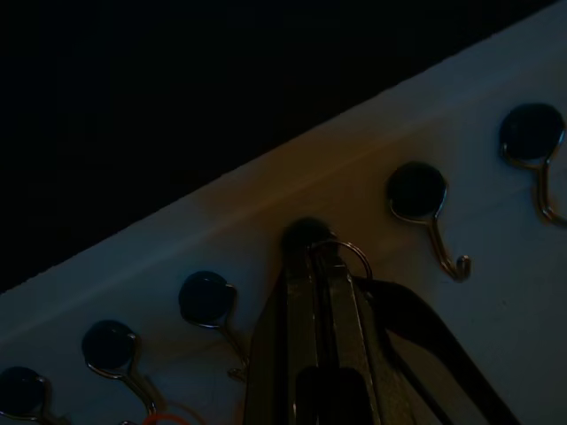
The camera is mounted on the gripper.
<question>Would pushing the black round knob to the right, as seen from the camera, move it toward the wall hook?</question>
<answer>yes</answer>
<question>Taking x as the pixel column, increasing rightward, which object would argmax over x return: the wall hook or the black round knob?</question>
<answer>the wall hook</answer>
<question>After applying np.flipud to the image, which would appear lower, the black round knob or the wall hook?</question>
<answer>the wall hook</answer>
